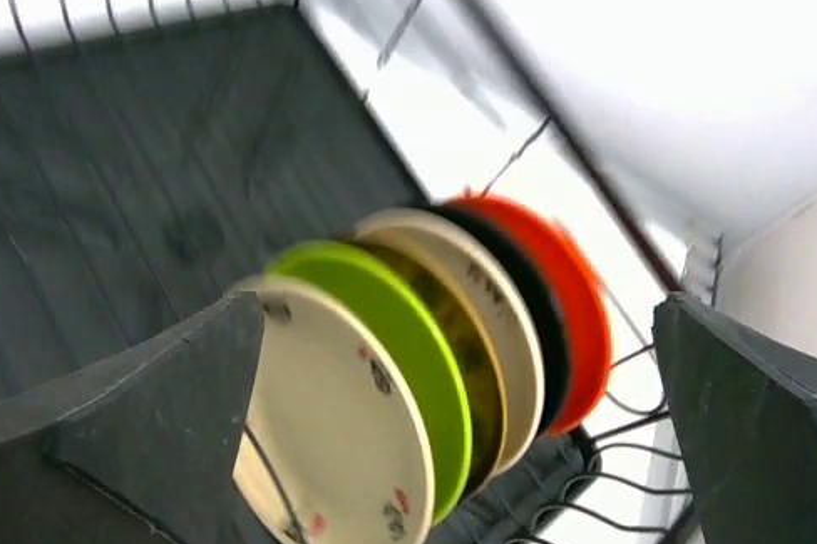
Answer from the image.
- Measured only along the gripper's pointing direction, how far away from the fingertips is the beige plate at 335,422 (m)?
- 0.054 metres
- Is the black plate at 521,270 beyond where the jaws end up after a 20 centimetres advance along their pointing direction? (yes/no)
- no
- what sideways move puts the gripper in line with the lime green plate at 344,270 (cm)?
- 5.7 centimetres to the left
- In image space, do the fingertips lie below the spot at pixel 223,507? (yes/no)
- no
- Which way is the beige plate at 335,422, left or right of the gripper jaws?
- left
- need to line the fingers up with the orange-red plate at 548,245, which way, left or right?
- right
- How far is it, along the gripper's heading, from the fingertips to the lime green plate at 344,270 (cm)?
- 10.8 centimetres
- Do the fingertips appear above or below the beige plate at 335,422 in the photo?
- above
